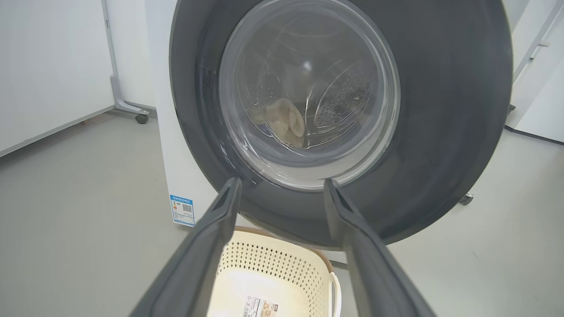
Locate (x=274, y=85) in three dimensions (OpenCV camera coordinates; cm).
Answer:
(-1.5, -14.1, 43.6)

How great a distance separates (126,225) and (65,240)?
0.497 feet

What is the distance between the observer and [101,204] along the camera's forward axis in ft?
2.225

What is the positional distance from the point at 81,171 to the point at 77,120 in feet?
1.090

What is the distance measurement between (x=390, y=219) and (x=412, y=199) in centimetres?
4.3

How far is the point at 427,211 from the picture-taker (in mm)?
264

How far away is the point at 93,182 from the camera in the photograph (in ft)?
2.478

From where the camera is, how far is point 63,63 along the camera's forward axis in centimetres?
81.2

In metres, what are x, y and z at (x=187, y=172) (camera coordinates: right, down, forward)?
(-0.234, 0.044, 0.530)

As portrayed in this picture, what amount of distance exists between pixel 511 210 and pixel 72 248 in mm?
1826

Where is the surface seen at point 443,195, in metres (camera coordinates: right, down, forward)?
(0.193, 0.049, 0.250)

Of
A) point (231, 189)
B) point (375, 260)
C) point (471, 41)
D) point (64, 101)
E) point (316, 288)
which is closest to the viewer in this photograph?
point (375, 260)

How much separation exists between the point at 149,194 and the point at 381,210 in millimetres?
757

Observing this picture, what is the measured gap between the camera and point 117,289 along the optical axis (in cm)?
48.5

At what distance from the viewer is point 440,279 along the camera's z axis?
2.117 feet

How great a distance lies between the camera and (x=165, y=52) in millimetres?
390

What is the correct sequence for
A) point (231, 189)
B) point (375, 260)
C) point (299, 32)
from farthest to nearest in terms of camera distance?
1. point (299, 32)
2. point (231, 189)
3. point (375, 260)

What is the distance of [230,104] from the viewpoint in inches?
17.18

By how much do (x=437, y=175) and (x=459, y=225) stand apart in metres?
0.893

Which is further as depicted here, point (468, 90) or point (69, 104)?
point (69, 104)

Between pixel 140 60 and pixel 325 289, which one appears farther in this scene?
pixel 140 60

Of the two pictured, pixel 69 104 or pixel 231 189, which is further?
pixel 69 104

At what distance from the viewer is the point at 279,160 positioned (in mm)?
485
